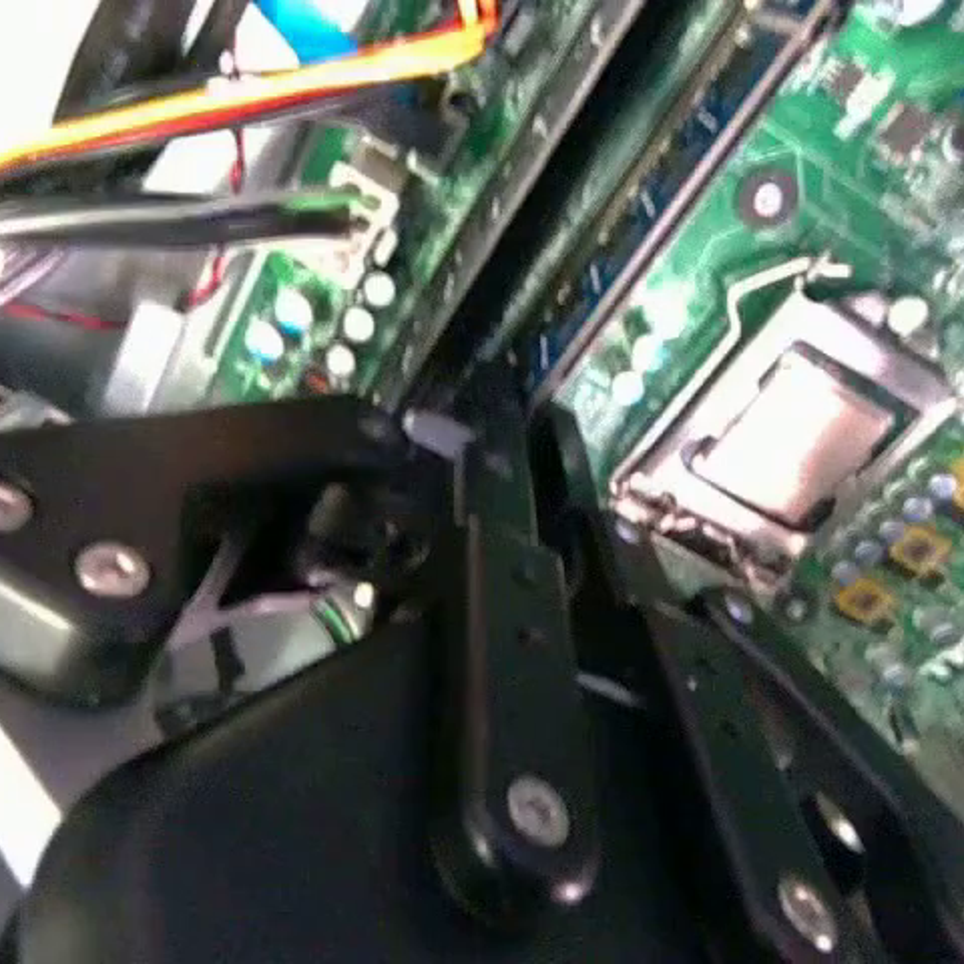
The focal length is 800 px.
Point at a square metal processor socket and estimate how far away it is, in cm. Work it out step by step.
Position in the image: (808, 432)
Opposite edges: (745, 502), (845, 386)
Size in the image = √((845 − 745)² + (502 − 386)²) = 153 px
Physical size ≈ 3.3 cm
Distance from the camera = focal length × physical size ÷ size in the image = 800 × 3.3 ÷ 153 = 17.3 cm
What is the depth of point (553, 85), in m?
0.136
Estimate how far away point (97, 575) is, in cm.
7.5
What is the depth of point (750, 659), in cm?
11.1
